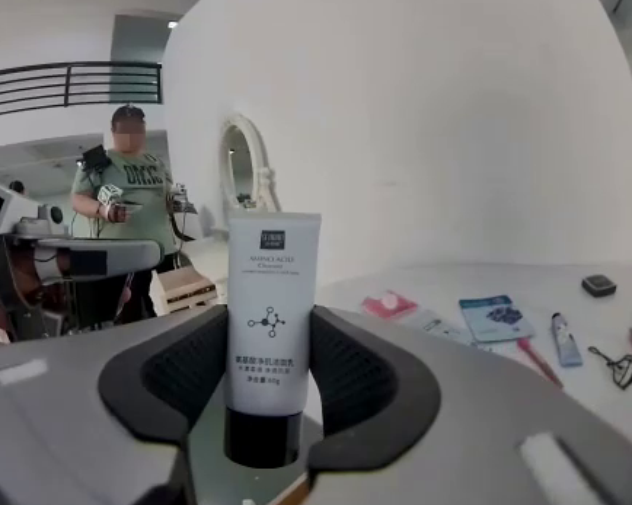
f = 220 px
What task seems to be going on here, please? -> The gripper seems to be picking up or moving a tube of facial cleanser.
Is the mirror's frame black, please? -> No, it's white.
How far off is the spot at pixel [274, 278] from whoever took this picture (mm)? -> 106 mm.
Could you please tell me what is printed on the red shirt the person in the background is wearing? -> The shirt is green, not red.
